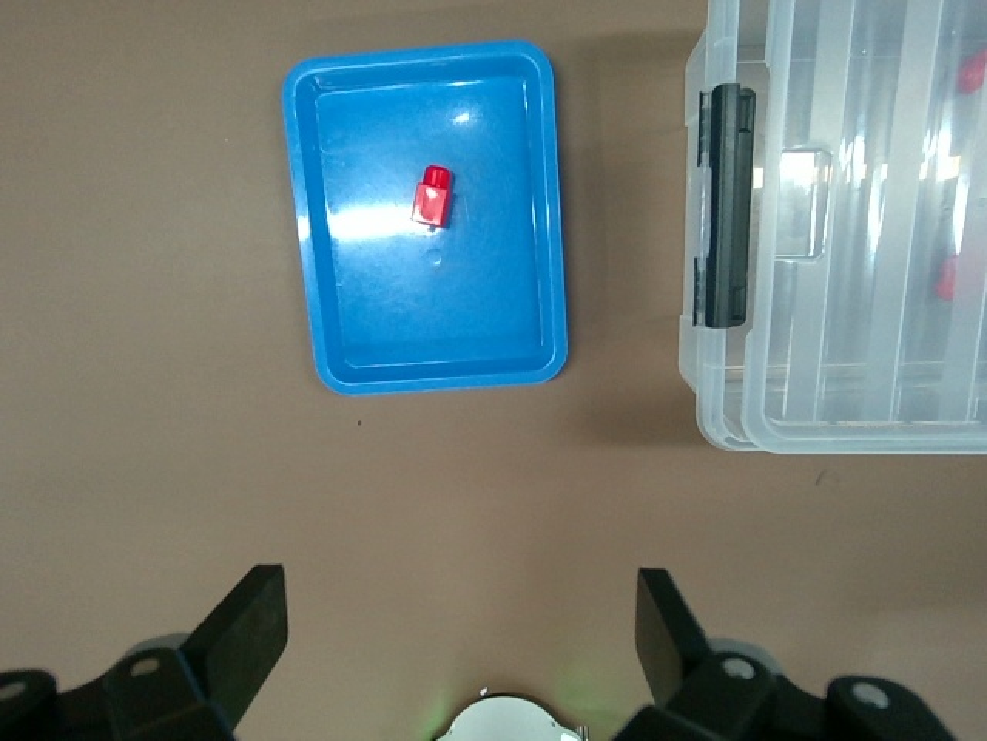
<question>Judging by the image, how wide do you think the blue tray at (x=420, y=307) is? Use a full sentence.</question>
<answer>The true width of the blue tray at (x=420, y=307) is 26.3 cm.</answer>
